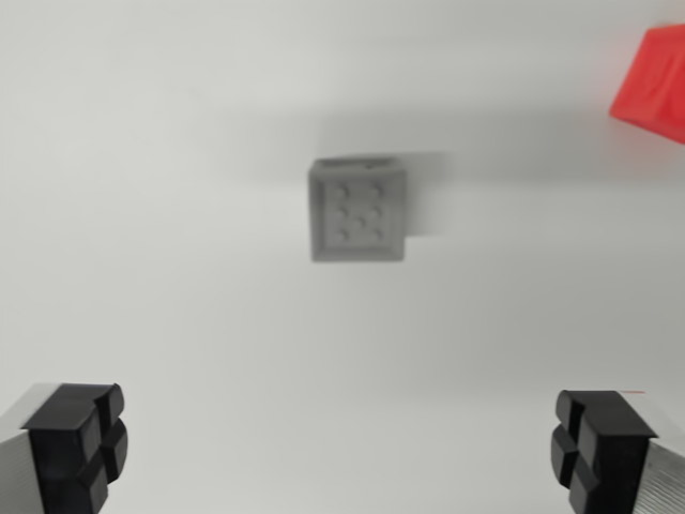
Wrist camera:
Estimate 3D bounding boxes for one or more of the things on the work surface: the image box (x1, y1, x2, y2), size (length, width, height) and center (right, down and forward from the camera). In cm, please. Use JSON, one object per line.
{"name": "gray cube", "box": [309, 157, 407, 261], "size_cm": [5.5, 5.4, 5.2], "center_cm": [1.0, -3.1, 33.3]}

